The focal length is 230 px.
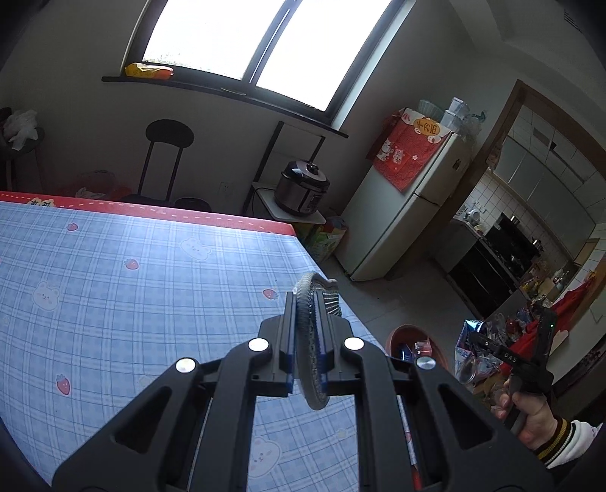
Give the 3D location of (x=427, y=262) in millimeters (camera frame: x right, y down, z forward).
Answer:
(1784, 276, 3032)

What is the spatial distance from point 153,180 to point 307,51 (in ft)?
4.056

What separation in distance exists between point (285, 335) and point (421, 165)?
1598 mm

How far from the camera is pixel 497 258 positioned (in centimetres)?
232.1

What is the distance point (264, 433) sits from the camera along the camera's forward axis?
238 millimetres

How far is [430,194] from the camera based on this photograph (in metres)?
1.456

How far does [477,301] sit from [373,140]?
2.627m

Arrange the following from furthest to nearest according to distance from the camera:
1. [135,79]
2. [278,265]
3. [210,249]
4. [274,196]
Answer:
[274,196] → [135,79] → [278,265] → [210,249]

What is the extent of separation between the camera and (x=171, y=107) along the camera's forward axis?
2.901 feet

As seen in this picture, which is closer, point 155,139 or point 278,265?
point 278,265

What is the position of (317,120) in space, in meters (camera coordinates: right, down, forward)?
(0.101, -0.872, 1.506)

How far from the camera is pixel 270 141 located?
1.336 m

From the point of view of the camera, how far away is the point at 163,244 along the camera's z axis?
1.340 ft

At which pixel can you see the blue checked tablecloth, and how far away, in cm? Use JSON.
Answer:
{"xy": [114, 288], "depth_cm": 28.6}

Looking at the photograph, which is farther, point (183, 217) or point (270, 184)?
point (270, 184)

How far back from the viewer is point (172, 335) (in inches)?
11.42

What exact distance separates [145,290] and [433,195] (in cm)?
173.3

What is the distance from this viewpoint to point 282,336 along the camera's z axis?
8.1cm
